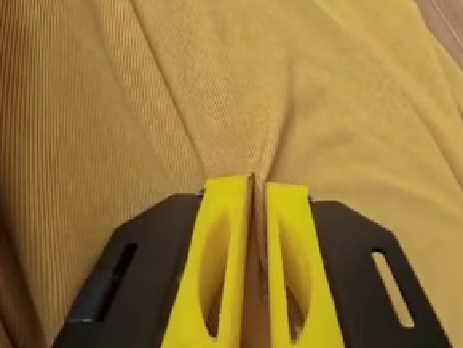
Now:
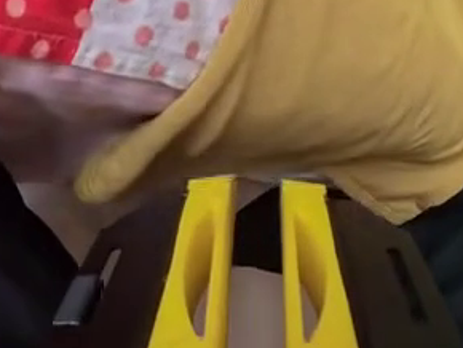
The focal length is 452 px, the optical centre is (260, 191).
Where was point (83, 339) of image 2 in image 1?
on the gripper
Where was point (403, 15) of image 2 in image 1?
out of view
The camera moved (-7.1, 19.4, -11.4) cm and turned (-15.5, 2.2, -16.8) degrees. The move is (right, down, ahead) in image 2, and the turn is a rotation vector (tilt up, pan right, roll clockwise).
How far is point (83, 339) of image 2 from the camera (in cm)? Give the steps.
In image 1: it moves with the camera, so can't triangulate
Estimated depth: about 7.8 cm
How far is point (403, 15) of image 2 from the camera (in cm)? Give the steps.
In image 1: out of view, so can't triangulate
Estimated depth: about 30.2 cm
